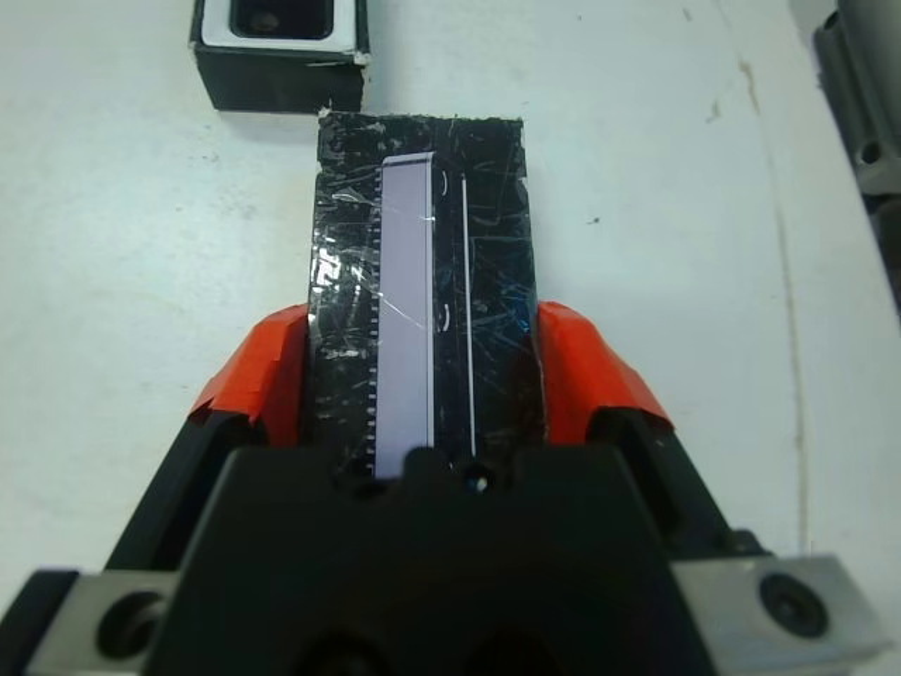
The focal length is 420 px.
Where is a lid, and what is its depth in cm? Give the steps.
Pixel: (423, 210)
Opposite edges: (309, 295), (534, 295)
Size in the image = 534 - 309 = 225 px
Real size ~ 5.8 cm
Distance = focal length * real size / size in the image = 420 * 5.8 / 225 = 10.8 cm
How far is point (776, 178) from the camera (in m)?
0.159
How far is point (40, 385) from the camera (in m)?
0.110
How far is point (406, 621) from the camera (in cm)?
4.2
